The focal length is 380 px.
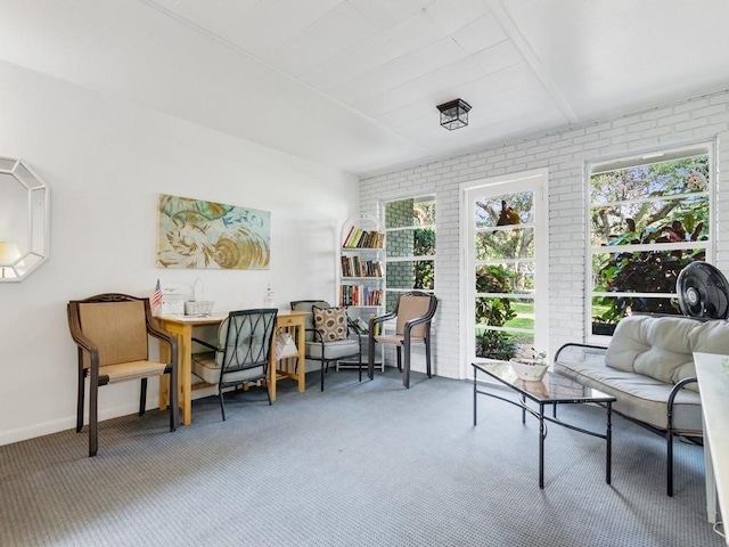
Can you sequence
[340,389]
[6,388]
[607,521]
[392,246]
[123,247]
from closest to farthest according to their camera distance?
[607,521] → [6,388] → [123,247] → [340,389] → [392,246]

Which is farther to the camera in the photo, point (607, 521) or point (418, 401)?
point (418, 401)

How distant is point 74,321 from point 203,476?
160 cm

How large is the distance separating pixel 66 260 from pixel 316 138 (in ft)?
8.26

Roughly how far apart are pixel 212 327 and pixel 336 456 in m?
1.96

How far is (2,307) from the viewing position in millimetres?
2705

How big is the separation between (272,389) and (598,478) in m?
2.65

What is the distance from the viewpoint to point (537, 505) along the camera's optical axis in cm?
199

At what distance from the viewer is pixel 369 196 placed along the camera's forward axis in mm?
5504

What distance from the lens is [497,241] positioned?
14.3 ft

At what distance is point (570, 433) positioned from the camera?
2918mm

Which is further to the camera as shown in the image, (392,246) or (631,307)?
(392,246)

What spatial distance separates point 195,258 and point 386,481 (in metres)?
2.72

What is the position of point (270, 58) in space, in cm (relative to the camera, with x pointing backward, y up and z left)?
(-258, 146, 64)

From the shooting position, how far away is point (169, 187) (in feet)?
11.6

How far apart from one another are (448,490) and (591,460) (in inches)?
42.2

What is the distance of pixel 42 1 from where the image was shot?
6.83 feet

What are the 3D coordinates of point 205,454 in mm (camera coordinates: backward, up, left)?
(-2568, -1225, 1078)

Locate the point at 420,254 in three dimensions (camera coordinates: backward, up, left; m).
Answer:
(-5.01, 0.25, -0.75)

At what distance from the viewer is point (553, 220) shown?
3820 mm

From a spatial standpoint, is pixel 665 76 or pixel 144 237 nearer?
pixel 665 76

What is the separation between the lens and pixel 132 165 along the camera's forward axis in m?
3.33

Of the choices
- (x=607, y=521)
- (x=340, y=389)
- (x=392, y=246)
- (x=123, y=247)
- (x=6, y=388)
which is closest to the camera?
(x=607, y=521)
